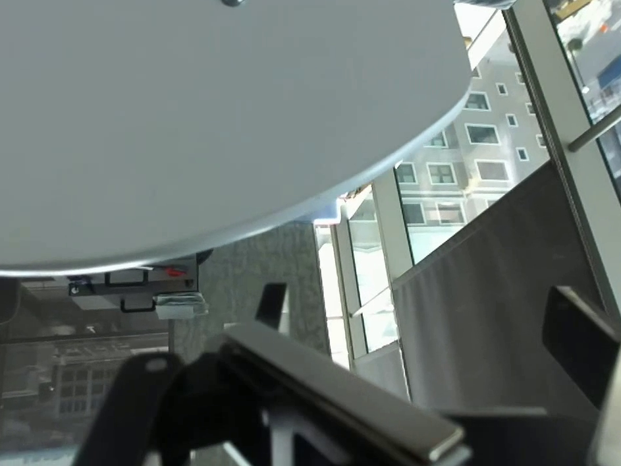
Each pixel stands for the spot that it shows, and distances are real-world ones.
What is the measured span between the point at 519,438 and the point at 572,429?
11 millimetres

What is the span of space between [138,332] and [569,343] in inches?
137.75

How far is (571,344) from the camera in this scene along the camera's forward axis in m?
0.143

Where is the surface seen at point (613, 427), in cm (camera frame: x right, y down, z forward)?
(5.1, 3.3, 8.0)

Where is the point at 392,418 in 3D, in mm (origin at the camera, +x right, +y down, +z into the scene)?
(14, 31, 81)

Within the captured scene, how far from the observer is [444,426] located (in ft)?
0.250

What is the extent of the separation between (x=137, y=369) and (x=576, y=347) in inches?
4.77

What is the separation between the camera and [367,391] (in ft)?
0.292

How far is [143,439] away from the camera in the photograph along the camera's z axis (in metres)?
0.081

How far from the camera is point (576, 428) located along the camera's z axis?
0.292 ft

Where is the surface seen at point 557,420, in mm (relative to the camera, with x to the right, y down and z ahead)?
(47, 36, 91)

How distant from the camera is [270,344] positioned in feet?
0.365

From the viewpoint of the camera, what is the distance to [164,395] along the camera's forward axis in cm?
9.3

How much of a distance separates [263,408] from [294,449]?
11mm

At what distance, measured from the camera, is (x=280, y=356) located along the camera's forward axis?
0.103 metres

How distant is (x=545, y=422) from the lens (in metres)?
0.091
